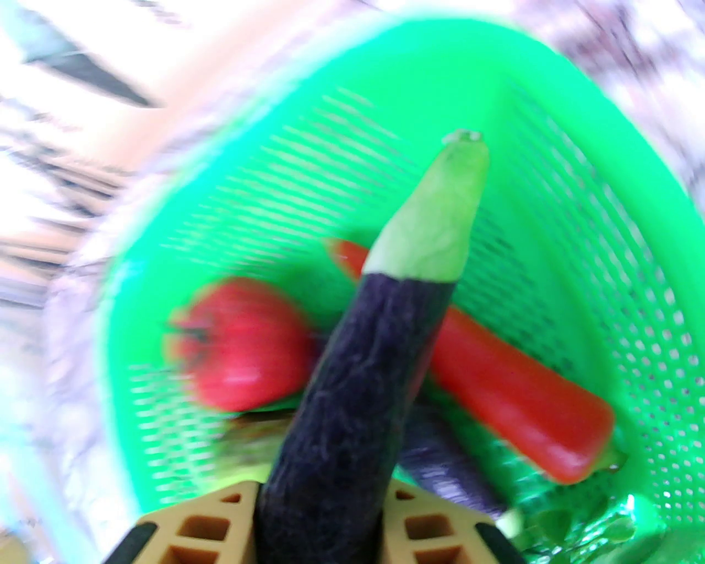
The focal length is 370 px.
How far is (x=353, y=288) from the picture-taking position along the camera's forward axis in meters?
0.21

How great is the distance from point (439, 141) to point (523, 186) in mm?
49

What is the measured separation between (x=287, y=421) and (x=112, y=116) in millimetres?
411

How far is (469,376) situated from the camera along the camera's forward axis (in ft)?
0.47

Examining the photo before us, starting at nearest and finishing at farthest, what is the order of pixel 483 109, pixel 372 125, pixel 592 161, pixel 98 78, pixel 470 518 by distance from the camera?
pixel 470 518 < pixel 592 161 < pixel 483 109 < pixel 372 125 < pixel 98 78

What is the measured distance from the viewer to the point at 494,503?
12.5 cm

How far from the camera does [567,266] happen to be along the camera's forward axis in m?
0.14

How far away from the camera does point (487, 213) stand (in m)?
0.18

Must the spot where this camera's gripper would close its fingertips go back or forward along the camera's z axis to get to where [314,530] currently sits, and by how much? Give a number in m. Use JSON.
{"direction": "back", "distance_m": 0.034}

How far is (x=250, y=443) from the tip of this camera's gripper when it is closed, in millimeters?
73

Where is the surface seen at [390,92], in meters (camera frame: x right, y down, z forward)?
(0.032, -0.086, 0.146)

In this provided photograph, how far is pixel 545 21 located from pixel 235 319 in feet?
0.96

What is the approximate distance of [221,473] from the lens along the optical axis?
0.481 ft

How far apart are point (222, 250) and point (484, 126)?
15.3 cm

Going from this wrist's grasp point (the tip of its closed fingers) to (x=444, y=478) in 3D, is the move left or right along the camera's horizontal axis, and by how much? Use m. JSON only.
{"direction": "right", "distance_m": 0.051}

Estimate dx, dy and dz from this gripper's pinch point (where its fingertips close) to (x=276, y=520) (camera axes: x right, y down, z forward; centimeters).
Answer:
(-1.0, -0.5, -3.1)

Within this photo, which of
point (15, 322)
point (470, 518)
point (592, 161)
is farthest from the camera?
point (15, 322)

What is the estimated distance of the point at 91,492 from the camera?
0.38 meters

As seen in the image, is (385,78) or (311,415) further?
(385,78)

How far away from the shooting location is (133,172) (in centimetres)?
46.1

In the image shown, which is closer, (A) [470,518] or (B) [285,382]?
(A) [470,518]

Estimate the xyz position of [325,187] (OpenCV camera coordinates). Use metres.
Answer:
(0.004, -0.050, 0.187)

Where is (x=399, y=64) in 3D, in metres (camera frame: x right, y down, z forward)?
(0.034, -0.092, 0.131)

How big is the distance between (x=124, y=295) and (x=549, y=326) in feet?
0.75

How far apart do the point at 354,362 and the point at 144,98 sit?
434 millimetres

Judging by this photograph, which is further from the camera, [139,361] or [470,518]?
[139,361]

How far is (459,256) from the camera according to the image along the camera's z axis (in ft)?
0.21
